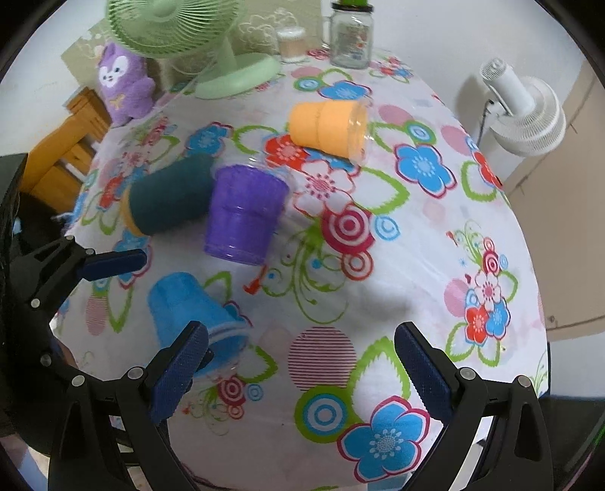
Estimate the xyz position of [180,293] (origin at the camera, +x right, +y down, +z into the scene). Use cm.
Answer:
(-9.4, 2.8, 16.3)

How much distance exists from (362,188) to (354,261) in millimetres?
82

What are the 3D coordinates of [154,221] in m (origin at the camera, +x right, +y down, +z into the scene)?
(-0.151, -0.038, 0.205)

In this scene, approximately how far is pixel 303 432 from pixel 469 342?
0.576 feet

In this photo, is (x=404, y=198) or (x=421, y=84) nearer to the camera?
(x=404, y=198)

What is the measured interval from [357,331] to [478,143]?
702 mm

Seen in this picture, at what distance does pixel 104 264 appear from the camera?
0.402 feet

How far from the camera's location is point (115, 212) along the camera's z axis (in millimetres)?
263

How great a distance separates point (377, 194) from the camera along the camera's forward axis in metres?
0.227

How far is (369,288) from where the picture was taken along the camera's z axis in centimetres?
19.8

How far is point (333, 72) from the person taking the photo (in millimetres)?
320

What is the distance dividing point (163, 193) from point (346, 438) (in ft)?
0.938

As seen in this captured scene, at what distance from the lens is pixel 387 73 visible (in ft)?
1.031

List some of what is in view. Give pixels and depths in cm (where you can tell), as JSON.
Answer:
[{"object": "white fan", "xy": [525, 113]}, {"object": "small container", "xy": [290, 44]}, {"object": "green fan", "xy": [181, 34]}, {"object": "glass jar", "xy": [349, 38]}, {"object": "orange cup", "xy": [329, 126], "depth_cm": 19.8}, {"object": "purple cup", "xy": [244, 215], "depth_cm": 17.0}]

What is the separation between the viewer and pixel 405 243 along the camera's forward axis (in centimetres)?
20.7

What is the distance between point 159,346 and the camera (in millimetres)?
197

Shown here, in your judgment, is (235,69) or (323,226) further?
(235,69)

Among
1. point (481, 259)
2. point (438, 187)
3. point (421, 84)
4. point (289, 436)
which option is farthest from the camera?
point (421, 84)
